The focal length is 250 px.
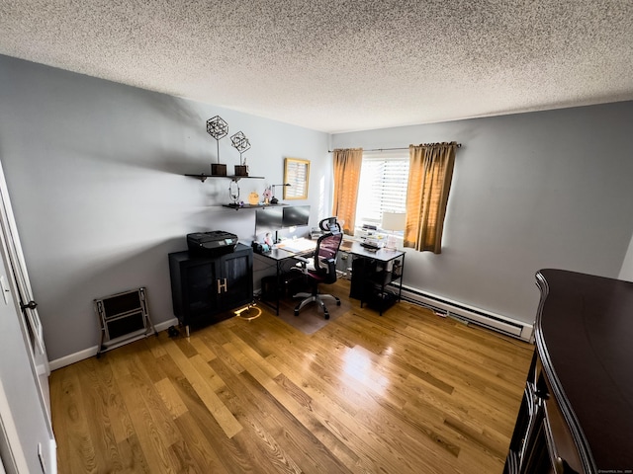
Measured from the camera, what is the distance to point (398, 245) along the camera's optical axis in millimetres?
3500

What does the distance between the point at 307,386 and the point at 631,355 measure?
1.82 meters

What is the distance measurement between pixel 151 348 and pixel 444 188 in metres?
3.50

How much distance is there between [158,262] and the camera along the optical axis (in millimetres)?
2520

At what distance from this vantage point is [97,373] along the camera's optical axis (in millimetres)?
2043

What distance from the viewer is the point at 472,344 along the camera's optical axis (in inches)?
102

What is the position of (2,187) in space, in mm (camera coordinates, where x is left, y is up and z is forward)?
(1977, 314, 1583)

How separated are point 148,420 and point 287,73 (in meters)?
2.55

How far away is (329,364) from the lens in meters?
2.24

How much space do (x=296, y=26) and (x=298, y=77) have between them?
0.65m

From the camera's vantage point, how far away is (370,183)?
379 centimetres

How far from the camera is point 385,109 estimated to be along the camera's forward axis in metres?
2.54

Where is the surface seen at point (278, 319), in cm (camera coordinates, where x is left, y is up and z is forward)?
(44, -96, 291)

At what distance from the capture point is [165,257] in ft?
8.39

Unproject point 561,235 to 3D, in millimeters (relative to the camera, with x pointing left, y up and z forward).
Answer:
(-2316, 14, 2379)

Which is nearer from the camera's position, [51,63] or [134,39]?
[134,39]

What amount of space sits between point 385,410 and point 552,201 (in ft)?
7.99

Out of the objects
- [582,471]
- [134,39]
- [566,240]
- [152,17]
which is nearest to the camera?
[582,471]

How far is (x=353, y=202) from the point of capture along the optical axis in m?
3.90

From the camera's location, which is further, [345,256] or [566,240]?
[345,256]

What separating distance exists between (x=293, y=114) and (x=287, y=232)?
1612 millimetres

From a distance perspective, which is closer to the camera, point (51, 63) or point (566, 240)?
point (51, 63)

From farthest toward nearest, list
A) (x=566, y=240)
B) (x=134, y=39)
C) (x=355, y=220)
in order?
1. (x=355, y=220)
2. (x=566, y=240)
3. (x=134, y=39)
